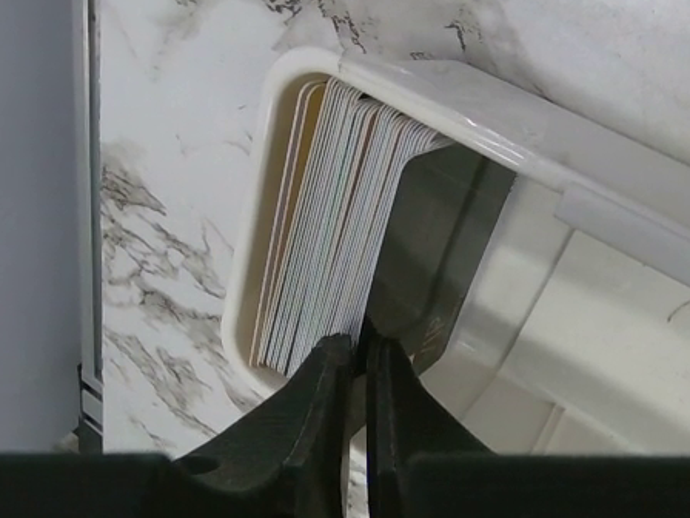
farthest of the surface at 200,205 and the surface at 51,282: The surface at 51,282
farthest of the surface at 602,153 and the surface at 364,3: The surface at 364,3
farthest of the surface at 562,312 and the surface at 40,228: The surface at 40,228
